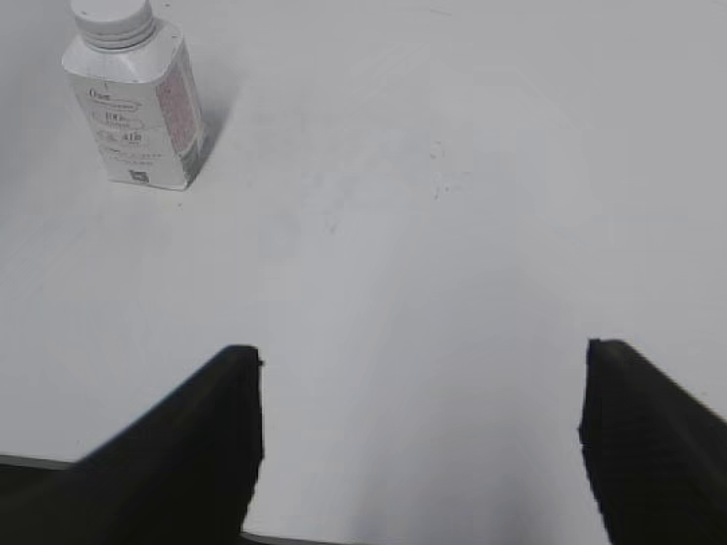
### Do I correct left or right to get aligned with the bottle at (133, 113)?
Left.

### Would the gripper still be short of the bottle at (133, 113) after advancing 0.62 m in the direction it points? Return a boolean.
False

